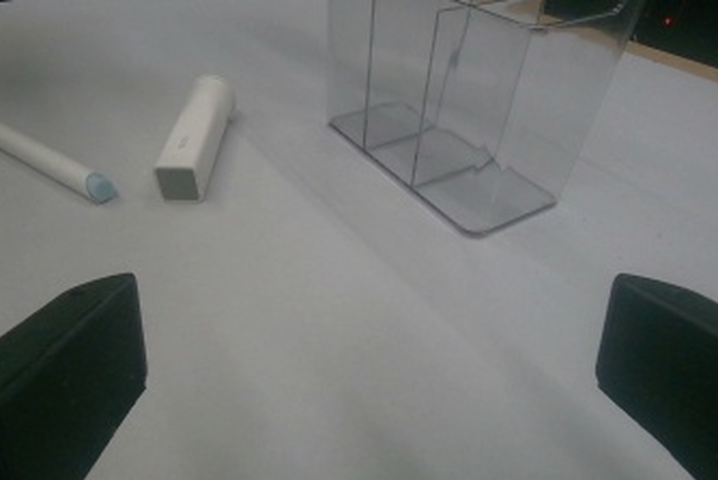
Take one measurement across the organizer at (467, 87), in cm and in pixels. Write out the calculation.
Physical size ≈ 13.5 cm
Opposite edges: (329, 117), (594, 117)
Apparent size = 594 - 329 = 265 px
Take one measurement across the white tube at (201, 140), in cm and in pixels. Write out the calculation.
Physical size ≈ 2.3 cm
Opposite edges: (172, 131), (219, 147)
Apparent size = sqrt((219 - 172)^2 + (147 - 131)^2) = 50 px
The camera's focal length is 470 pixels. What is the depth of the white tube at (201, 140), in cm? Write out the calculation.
Distance from the camera = focal length * physical size / apparent size = 470 * 2.3 / 50 = 21.6 cm
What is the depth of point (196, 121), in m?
0.23
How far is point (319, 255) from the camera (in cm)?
19.2
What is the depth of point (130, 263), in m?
0.19
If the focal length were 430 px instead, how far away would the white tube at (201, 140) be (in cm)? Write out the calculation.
Distance from the camera = focal length * physical size / apparent size = 430 * 2.3 / 50 = 19.8 cm
